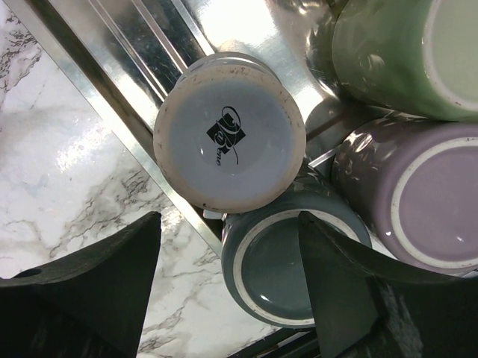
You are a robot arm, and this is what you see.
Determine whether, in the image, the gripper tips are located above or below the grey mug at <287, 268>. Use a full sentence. The gripper tips appear above the grey mug at <287, 268> in the image.
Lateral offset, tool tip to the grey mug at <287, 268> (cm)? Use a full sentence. I need to move sideways to line up with the grey mug at <287, 268>, and the move is 3.2 cm right.
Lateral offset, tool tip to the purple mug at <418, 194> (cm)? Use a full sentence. I need to move sideways to line up with the purple mug at <418, 194>, and the move is 9.7 cm right.
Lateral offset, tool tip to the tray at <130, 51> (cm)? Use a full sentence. I need to move sideways to line up with the tray at <130, 51>, and the move is 6.8 cm left.
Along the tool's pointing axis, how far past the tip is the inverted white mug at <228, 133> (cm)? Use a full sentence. For the fingertips to be even with the inverted white mug at <228, 133>, the arm must advance 1.6 cm.
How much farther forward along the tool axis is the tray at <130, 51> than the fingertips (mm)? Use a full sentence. The forward offset of the tray at <130, 51> from the gripper's fingertips along the approach axis is 114 mm.
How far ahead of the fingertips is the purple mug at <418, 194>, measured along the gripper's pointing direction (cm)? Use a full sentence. The remaining forward travel before the fingers are even with the purple mug at <418, 194> is 0.9 cm.
